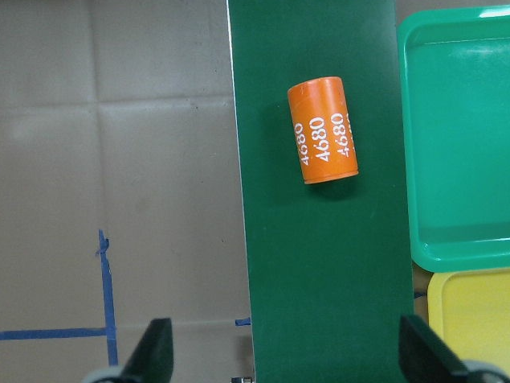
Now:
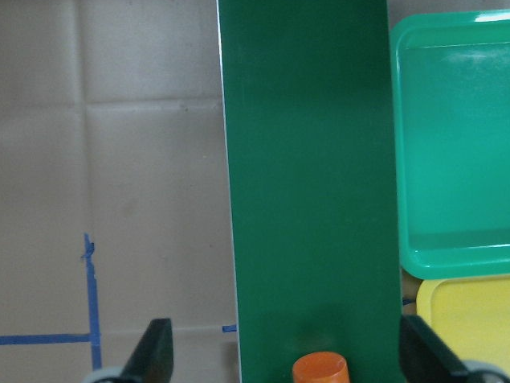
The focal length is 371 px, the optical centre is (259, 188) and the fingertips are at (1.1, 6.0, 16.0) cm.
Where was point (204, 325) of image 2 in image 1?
[217, 319]
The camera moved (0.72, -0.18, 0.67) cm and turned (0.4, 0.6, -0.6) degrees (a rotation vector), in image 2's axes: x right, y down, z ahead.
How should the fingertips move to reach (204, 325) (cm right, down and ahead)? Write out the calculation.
Same point in image 1: (217, 319)
Lens distortion: small
Without the rotation = (217, 319) rotated by (-0.4, -0.6, 0.6) degrees = (212, 322)
Disparity in x = 212 - 204 = 8 px, too small to triangulate
Depth by eye ≈ 40.3 cm
Right of the camera = (x - centre x) · depth / focal length = (204 - 259) · 40.3 / 371 = -6.0 cm
Down from the camera = (y - centre y) · depth / focal length = (325 - 188) · 40.3 / 371 = 14.9 cm
From the fingertips = (right, down, depth) - fingertips = (-6.0, 14.9, 40.3) - (1.1, 6.0, 16.0) = (-7.1, 8.9, 24.3) cm
Is that point where the fingertips would close? no
